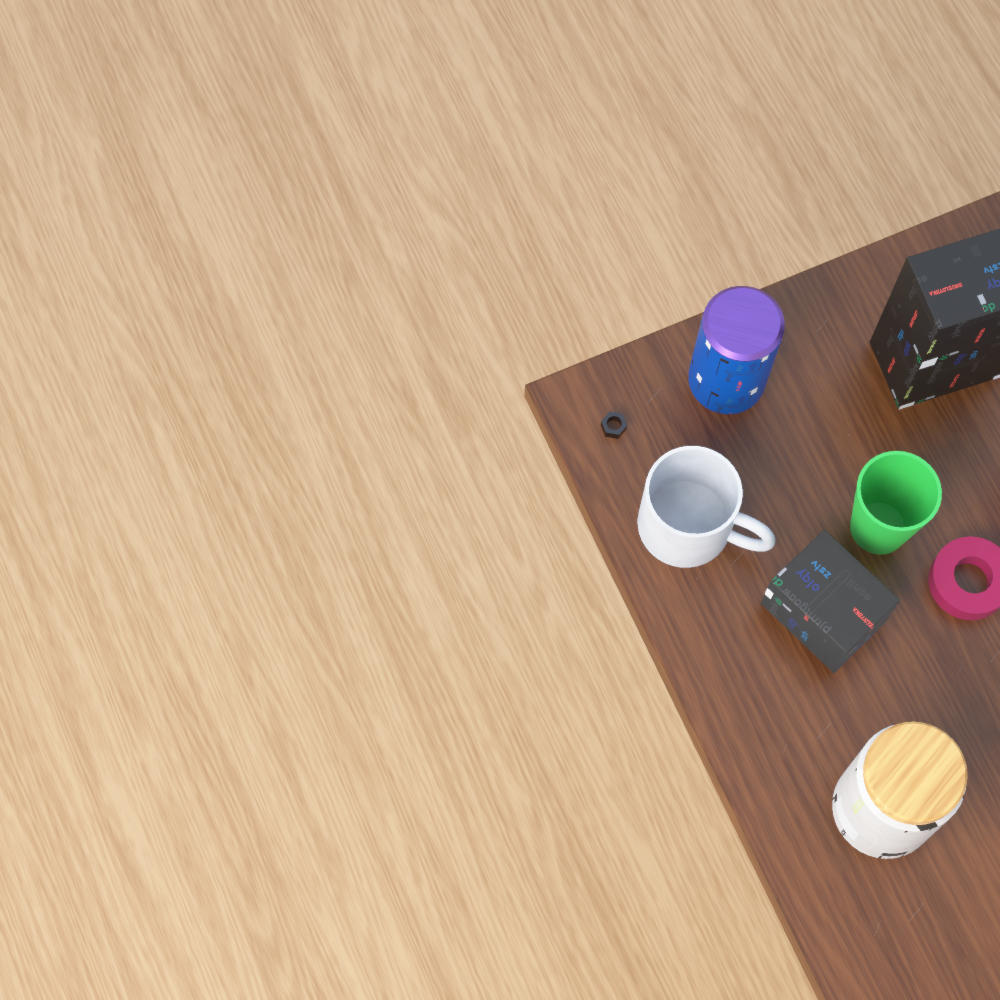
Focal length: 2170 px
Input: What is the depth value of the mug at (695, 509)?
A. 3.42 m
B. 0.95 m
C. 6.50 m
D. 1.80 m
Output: D
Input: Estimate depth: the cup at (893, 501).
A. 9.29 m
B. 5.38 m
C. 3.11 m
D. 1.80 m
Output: D
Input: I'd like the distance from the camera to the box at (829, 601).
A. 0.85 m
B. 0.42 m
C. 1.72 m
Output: C
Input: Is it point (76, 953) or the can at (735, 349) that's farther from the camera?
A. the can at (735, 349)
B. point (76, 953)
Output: B
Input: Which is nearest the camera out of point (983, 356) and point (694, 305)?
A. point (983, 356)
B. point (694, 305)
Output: A
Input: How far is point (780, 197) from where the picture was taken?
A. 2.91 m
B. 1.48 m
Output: A
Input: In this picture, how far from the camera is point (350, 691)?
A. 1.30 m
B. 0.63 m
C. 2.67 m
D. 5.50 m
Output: C
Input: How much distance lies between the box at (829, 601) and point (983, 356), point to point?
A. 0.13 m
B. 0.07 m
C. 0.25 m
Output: C
